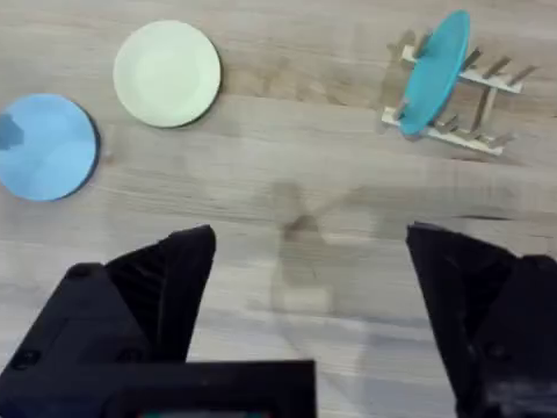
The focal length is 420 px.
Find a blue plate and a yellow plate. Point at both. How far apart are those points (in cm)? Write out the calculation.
Blue plate: at (44, 148), depth ≈ 45.7 cm
Yellow plate: at (167, 71), depth ≈ 45.5 cm
Difference across the image ≈ 15.6 cm
Depth difference = 45.7 − 45.5 = 0.2 cm
Distance = √(difference across the image² + depth difference²) = √(15.6² + 0.2²) = 15.6 cm
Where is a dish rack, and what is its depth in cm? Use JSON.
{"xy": [477, 110], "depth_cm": 44.9}
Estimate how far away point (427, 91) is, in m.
0.393
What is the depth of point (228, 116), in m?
0.456
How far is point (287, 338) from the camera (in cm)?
44.7
